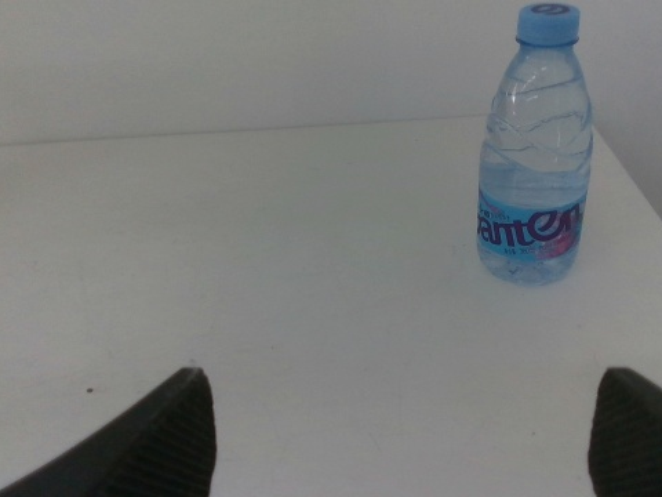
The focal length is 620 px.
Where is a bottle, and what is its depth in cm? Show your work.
Location: (537, 151)
Edges: (486, 139), (590, 149)
Size in pixels = sqrt((590 - 486)^2 + (149 - 139)^2) = 104 px
Real size ≈ 6.0 cm
Depth = focal length * real size / size in pixels = 620 * 6.0 / 104 = 35.8 cm
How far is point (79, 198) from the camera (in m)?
0.539
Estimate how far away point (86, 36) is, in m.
0.585
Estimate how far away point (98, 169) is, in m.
0.584
